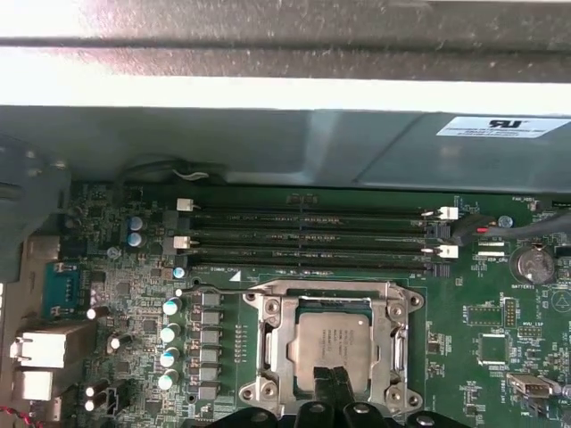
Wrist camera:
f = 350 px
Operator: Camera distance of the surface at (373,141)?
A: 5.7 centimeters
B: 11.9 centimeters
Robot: B
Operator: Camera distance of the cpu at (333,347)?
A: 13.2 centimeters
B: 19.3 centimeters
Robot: B
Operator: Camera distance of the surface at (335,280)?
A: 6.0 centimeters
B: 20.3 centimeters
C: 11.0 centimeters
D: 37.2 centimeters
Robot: B
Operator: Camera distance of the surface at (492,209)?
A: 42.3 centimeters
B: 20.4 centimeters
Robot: B
